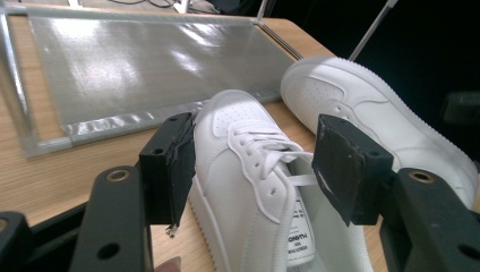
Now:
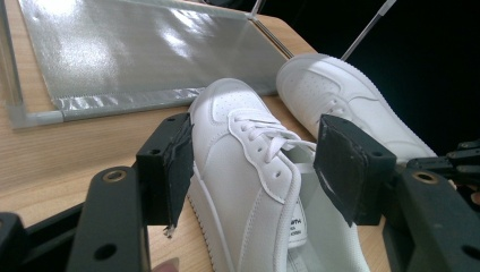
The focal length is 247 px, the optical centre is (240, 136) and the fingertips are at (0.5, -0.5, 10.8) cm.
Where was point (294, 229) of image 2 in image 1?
[300, 245]
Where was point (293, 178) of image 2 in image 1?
[287, 196]
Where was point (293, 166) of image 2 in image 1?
[288, 181]
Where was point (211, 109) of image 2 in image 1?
[211, 124]
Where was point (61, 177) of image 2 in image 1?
[70, 201]
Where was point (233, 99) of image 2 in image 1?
[234, 111]
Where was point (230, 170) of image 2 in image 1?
[229, 186]
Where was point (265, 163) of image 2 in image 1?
[261, 180]
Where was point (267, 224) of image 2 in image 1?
[264, 246]
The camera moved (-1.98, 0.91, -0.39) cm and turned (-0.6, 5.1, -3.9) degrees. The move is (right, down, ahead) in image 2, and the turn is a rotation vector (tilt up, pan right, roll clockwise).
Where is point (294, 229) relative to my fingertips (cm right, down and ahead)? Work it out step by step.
Same point in image 1: (300, 245)
Lens distortion: small
Without the rotation = (300, 245) rotated by (0.6, -5.1, 3.9) degrees = (270, 243)
Shift in x = 270 - 294 = -24 px
Pixels from centre = 270 - 240 = 30 px
Depth = (focal length · move right - pixels from centre · move ahead) / shift = (247 · (-1.98) - 30 · (-0.39)) / (-24) = (-489.06 - (-11.7)) / (-24) = -477.36 / (-24) = 19.9 cm
Right of the camera = (x - centre x) · depth / focal length = (294 - 240) · 19.9 / 247 = 4.4 cm
Down from the camera = (y - centre y) · depth / focal length = (229 - 136) · 19.9 / 247 = 7.5 cm
Offset = (right, down, depth) - fingertips = (4.4, 7.5, 19.9) - (0.5, -0.5, 10.8) = (3.9, 8.0, 9.1) cm
Between the fingers? no
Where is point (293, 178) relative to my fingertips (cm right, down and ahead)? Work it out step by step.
Same point in image 1: (287, 196)
Lens distortion: small
Without the rotation = (287, 196) rotated by (0.6, -5.1, 3.9) degrees = (260, 195)
Shift in x = 260 - 293 = -33 px
Pixels from centre = 260 - 240 = 20 px
Depth = (focal length · move right - pixels from centre · move ahead) / shift = (247 · (-1.98) - 20 · (-0.39)) / (-33) = (-489.06 - (-7.8)) / (-33) = -481.26 / (-33) = 14.6 cm
Right of the camera = (x - centre x) · depth / focal length = (293 - 240) · 14.6 / 247 = 3.1 cm
Down from the camera = (y - centre y) · depth / focal length = (178 - 136) · 14.6 / 247 = 2.5 cm
Offset = (right, down, depth) - fingertips = (3.1, 2.5, 14.6) - (0.5, -0.5, 10.8) = (2.6, 3.0, 3.8) cm
Between the fingers? no
